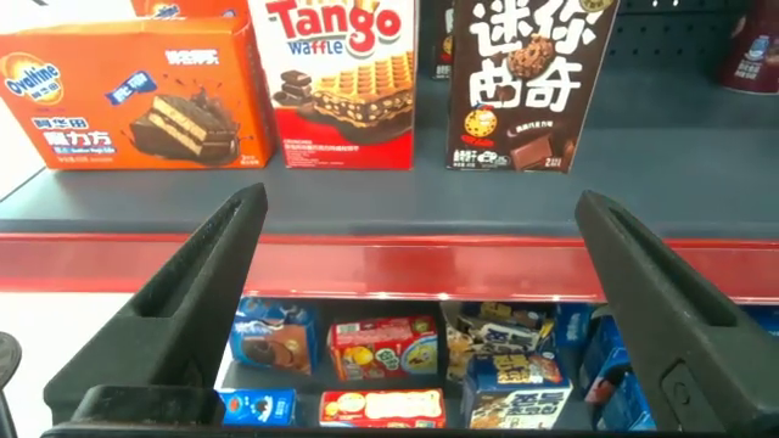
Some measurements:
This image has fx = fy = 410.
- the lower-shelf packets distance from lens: 0.564 metres.
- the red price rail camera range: 0.253 metres.
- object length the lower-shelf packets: 0.147 metres.
